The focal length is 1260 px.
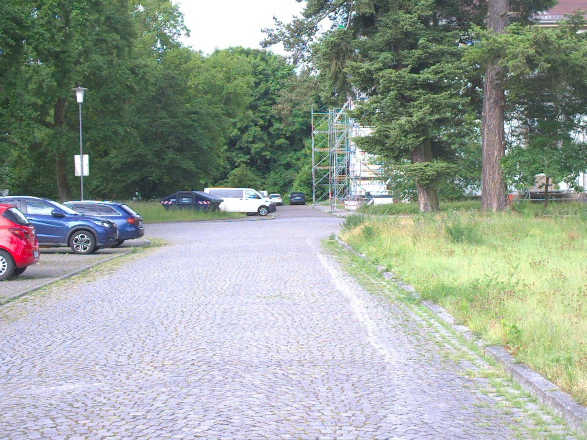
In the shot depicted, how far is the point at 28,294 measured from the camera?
20974mm

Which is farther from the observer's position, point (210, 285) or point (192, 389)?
point (210, 285)

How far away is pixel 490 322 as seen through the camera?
540 inches

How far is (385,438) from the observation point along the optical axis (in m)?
8.02

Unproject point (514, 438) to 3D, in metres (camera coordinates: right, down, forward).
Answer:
(1.43, 1.41, 8.16)

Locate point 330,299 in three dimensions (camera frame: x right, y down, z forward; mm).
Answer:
(528, 1149, 18277)

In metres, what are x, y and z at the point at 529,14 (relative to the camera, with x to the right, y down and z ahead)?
(9.10, -7.86, 48.36)

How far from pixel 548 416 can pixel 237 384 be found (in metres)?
2.58

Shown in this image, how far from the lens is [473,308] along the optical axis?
13770mm

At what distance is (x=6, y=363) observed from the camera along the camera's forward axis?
1198cm

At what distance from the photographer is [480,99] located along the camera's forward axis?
150 ft

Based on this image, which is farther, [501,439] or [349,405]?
[349,405]

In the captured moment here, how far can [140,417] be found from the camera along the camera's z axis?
867cm

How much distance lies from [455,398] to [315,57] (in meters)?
42.6

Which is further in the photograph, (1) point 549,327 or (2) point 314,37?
(2) point 314,37

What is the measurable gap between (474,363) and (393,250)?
16.6m

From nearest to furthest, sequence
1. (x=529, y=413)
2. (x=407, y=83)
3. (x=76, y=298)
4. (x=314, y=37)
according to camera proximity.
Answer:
(x=529, y=413) < (x=76, y=298) < (x=407, y=83) < (x=314, y=37)

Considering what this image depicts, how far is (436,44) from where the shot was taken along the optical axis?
45161mm

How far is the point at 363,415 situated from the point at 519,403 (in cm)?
141

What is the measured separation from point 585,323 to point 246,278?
1080 centimetres

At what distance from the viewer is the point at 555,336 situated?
38.2 feet

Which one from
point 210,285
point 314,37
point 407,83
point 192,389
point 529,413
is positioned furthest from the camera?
point 314,37

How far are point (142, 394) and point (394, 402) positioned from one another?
6.48 ft
